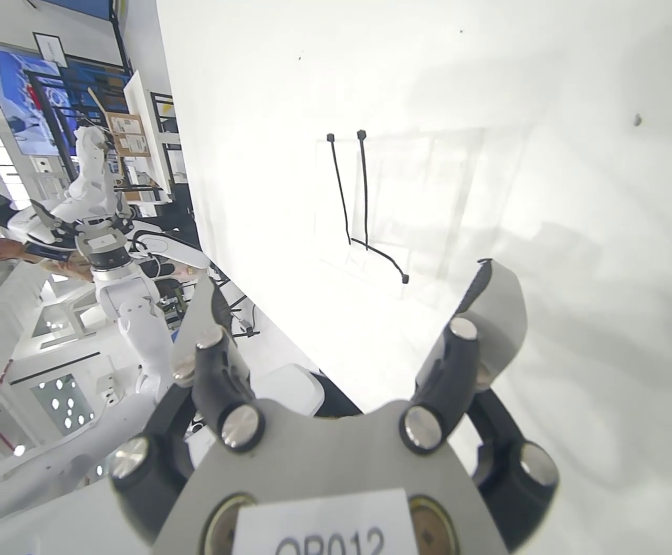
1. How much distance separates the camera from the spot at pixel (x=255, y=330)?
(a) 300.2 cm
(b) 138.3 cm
a
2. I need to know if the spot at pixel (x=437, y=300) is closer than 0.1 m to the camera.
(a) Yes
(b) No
b
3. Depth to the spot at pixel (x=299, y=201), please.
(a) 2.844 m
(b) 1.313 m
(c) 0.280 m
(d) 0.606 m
c
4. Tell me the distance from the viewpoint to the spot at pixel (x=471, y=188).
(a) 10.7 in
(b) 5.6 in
b
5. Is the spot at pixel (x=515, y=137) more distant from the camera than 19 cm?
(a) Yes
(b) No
b
